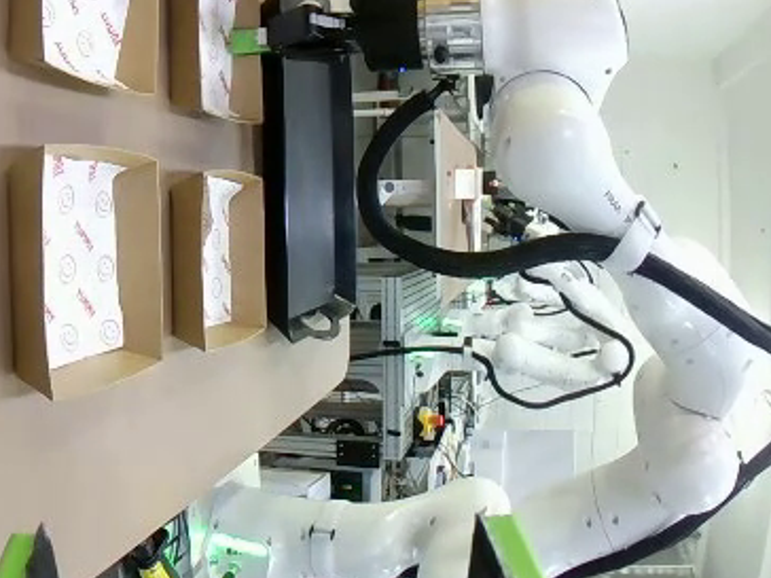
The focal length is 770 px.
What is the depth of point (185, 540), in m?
0.914
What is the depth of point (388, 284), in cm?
245.2
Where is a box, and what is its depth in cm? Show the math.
Pixel: (136, 185)
Edge pixels: (83, 146), (90, 391)
Apparent size = √((90 - 83)² + (391 - 146)²) = 245 px
Physical size ≈ 15.5 cm
Distance from the camera = focal length × physical size / apparent size = 770 × 15.5 / 245 = 48.7 cm
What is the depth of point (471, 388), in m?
2.970
